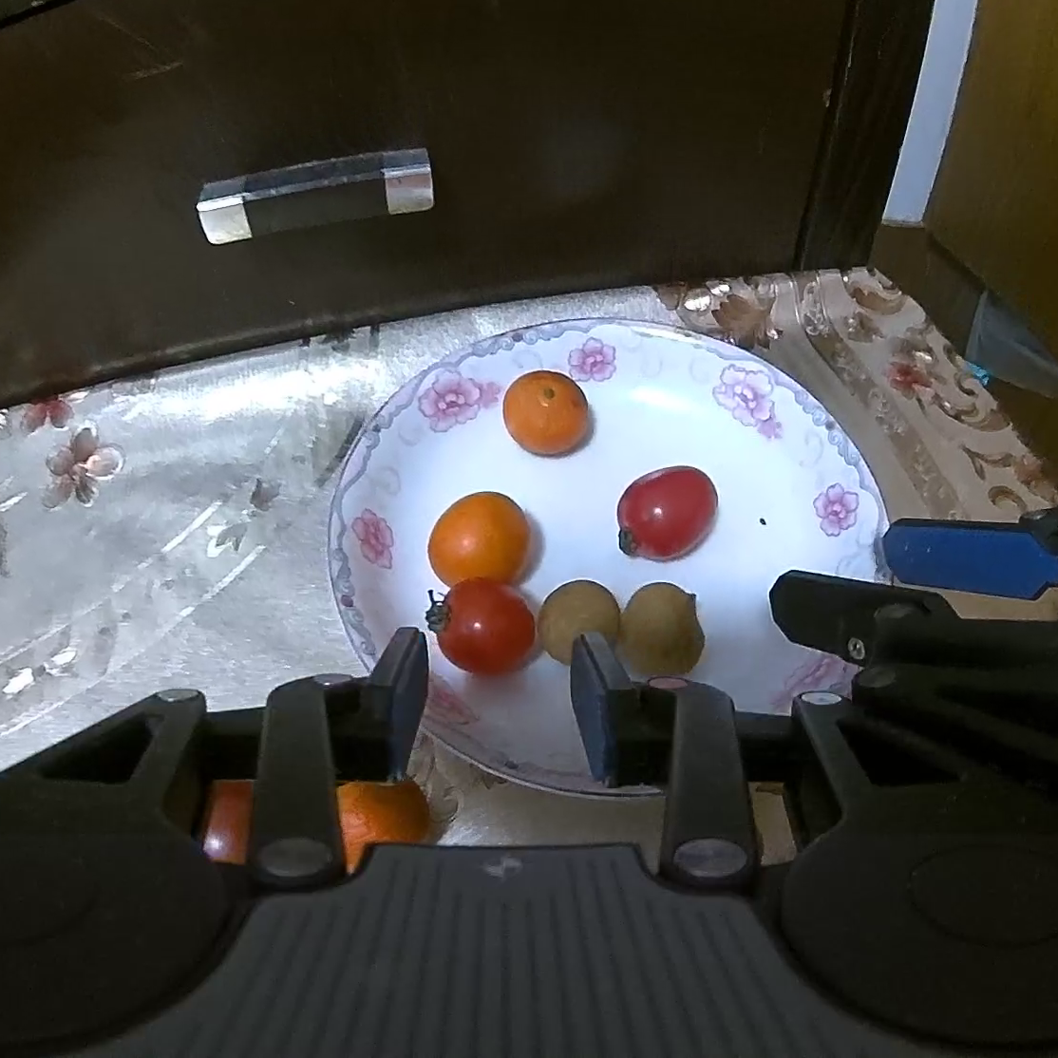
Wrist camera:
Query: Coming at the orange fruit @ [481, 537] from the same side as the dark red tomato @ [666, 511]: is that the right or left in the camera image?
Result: right
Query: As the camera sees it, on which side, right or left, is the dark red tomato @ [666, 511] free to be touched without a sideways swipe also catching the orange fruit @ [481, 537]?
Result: right
